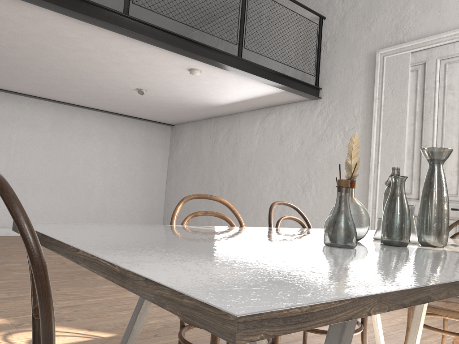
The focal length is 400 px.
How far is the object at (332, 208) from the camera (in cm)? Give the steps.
Edges: (340, 165), (324, 226)
True size ≈ 22.1 cm
Size in the image = sqrt((340 - 324)^2 + (226 - 165)^2) = 63 px
Depth = focal length * true size / size in the image = 400 * 22.1 / 63 = 140.3 cm
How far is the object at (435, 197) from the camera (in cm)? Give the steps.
Edges: (436, 147), (431, 246)
True size ≈ 39.3 cm
Size in the image = sqrt((436 - 431)^2 + (246 - 147)^2) = 99 px
Depth = focal length * true size / size in the image = 400 * 39.3 / 99 = 158.8 cm
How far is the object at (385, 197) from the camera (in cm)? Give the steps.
Edges: (399, 170), (382, 219)
True size ≈ 20.8 cm
Size in the image = sqrt((399 - 382)^2 + (219 - 170)^2) = 52 px
Depth = focal length * true size / size in the image = 400 * 20.8 / 52 = 160.0 cm
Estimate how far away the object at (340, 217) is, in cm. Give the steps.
Edges: (345, 179), (339, 247)
True size ≈ 21.6 cm
Size in the image = sqrt((345 - 339)^2 + (247 - 179)^2) = 68 px
Depth = focal length * true size / size in the image = 400 * 21.6 / 68 = 127.1 cm
